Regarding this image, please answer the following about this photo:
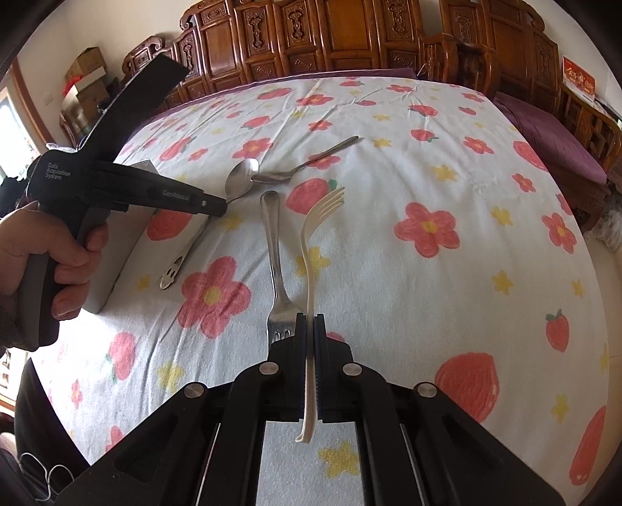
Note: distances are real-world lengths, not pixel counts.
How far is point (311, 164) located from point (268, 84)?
0.452 meters

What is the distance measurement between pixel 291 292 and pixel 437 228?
0.126 m

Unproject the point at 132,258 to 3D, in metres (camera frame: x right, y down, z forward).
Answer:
(-0.206, -0.005, 0.223)

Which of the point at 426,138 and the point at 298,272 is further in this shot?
the point at 426,138

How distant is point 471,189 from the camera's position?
0.190m

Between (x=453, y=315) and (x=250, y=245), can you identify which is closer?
(x=453, y=315)

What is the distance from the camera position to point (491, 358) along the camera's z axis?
0.370 feet

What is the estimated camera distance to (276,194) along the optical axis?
0.226m

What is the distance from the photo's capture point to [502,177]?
193 mm

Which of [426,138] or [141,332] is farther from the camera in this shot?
[426,138]

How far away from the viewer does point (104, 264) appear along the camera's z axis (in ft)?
0.631

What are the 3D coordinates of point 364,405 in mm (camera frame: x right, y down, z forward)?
(16, 42, 61)

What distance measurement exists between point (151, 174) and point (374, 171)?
196 mm

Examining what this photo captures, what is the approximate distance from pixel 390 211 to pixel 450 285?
0.080m

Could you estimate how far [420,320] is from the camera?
5.47 inches

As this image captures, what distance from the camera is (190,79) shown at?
1.015 m

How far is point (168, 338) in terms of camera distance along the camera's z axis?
0.532 ft
